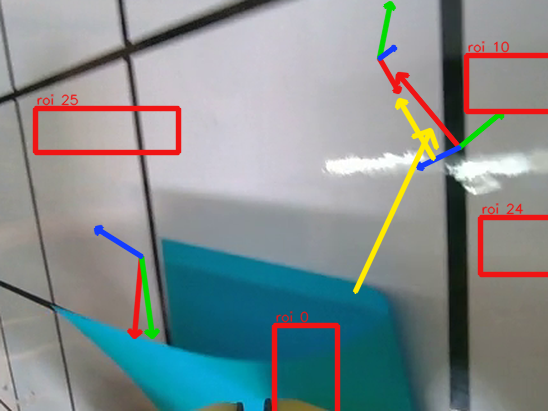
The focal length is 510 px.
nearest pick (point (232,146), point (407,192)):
point (407,192)
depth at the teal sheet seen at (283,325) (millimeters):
126
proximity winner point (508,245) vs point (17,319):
point (508,245)
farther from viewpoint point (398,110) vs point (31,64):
point (31,64)
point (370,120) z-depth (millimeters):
99
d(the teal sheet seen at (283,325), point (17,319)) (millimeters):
223
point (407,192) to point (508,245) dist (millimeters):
20
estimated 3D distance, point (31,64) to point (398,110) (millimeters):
168
